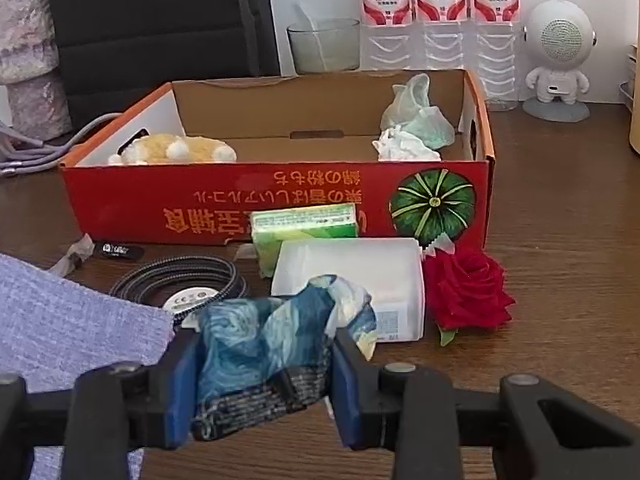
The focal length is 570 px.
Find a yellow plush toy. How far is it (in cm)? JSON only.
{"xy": [179, 145], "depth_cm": 43.0}
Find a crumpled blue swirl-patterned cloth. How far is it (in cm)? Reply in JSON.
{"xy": [264, 327], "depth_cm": 13.3}
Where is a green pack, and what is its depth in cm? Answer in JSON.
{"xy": [308, 227], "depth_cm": 35.2}
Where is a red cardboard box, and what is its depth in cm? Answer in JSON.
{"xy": [187, 206], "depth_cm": 42.3}
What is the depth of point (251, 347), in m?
0.130
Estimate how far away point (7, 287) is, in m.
0.193
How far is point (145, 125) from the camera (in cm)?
56.5
